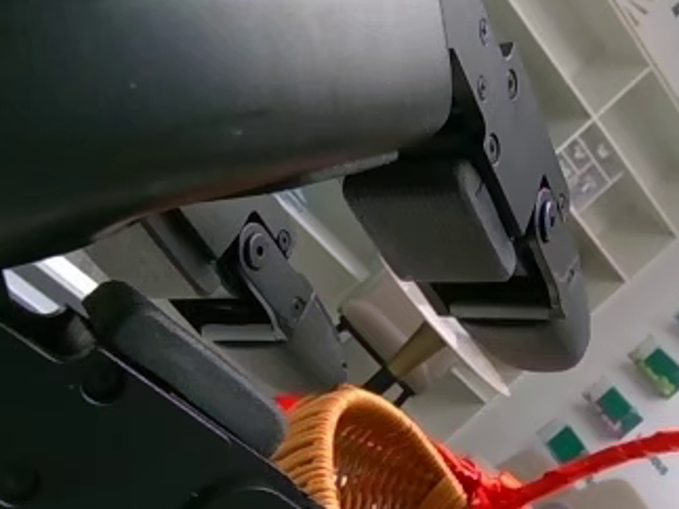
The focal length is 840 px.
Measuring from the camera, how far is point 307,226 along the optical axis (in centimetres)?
391.4

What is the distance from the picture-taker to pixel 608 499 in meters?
2.900

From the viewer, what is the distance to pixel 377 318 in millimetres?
3231

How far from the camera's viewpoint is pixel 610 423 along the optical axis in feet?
11.512

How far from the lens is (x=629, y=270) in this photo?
13.237 feet

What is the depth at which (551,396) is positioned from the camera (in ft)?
12.691

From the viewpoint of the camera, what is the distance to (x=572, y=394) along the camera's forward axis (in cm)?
377.8

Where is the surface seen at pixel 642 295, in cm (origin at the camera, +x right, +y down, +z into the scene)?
(145.6, 19.1, 388.5)

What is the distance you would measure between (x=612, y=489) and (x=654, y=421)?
54.5cm

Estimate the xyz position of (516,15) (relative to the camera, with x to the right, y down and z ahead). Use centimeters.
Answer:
(78.5, -105.2, 374.5)

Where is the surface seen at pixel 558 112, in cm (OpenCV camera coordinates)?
(104.4, -67.8, 397.7)

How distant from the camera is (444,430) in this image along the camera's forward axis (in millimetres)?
4071

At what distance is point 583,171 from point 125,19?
4135 millimetres

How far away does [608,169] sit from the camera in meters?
4.025
